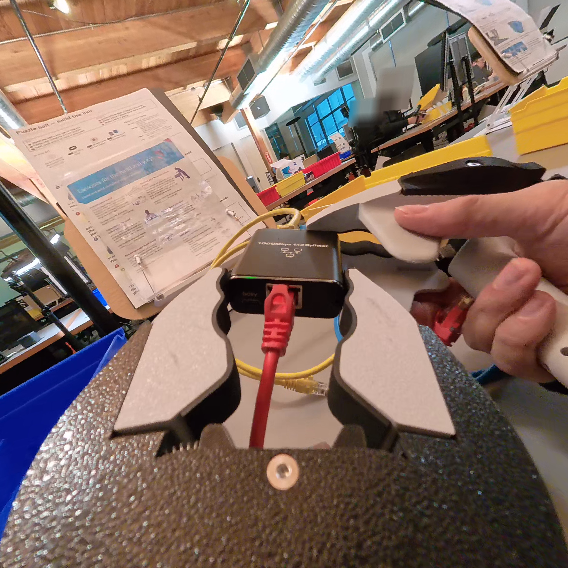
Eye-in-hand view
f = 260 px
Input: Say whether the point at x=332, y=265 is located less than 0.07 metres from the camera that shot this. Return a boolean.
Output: false
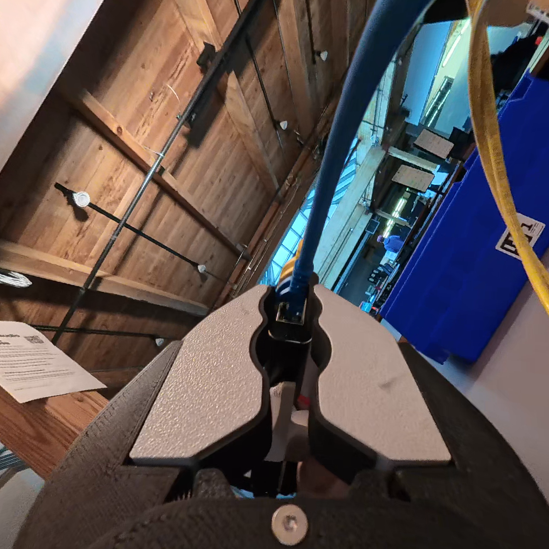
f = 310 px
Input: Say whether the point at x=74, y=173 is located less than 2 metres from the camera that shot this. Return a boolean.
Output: false
